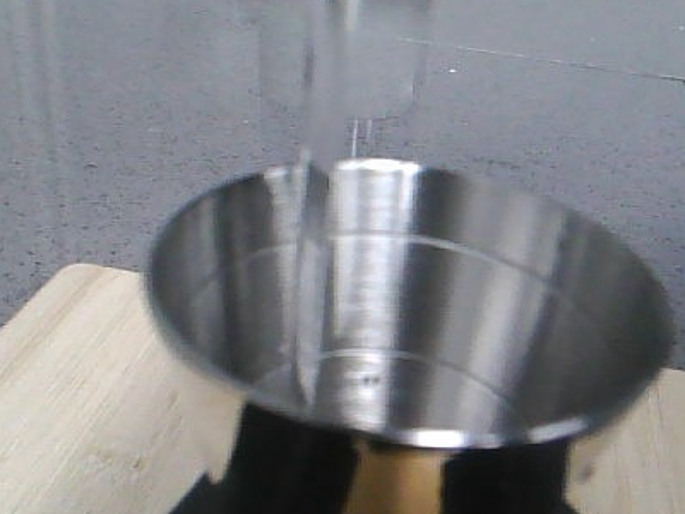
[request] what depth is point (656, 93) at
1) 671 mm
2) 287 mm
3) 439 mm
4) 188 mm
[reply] 1
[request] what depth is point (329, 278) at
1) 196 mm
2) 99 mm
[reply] 2
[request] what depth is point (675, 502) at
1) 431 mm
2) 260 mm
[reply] 2
